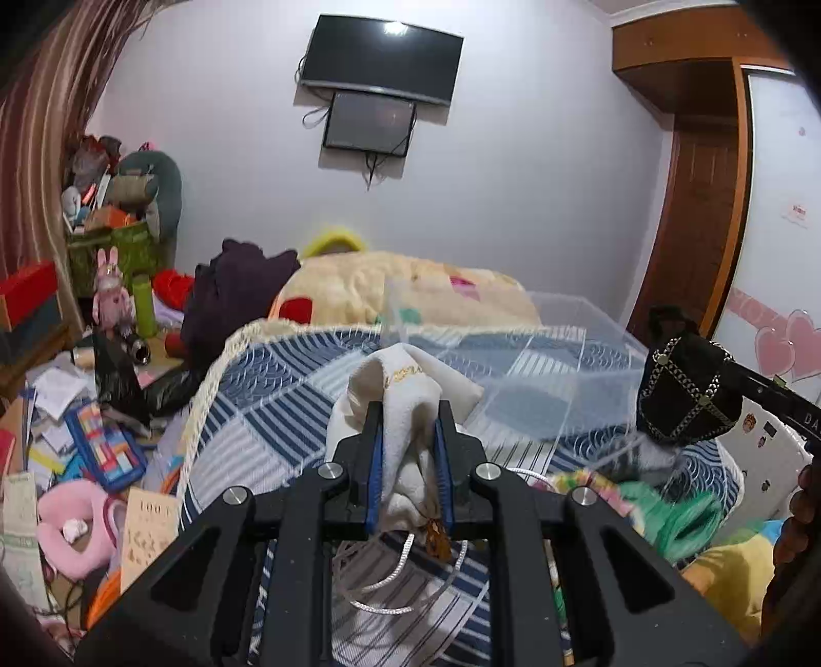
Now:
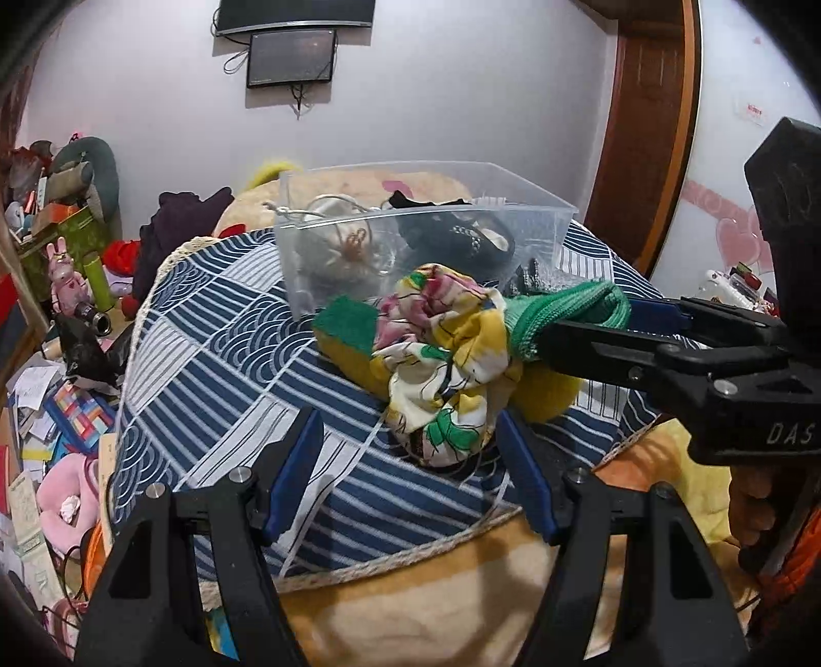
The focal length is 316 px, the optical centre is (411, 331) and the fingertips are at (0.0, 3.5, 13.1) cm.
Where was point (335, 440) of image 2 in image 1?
[450, 595]
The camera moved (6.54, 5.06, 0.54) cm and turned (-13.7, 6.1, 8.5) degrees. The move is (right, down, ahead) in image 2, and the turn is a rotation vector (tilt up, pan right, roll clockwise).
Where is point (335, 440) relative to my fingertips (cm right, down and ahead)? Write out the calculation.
In image 1: (450, 595)
Lens distortion: too large to triangulate
Estimated depth ≈ 15.8 cm
Right of the camera ≈ -4.0 cm
Down from the camera ≈ 5.8 cm
Offset = (right, down, depth) − fingertips = (-4.0, 5.8, 15.8) − (0.0, 3.5, 13.1) = (-4.0, 2.3, 2.7) cm
Is that point where the fingertips would close? no
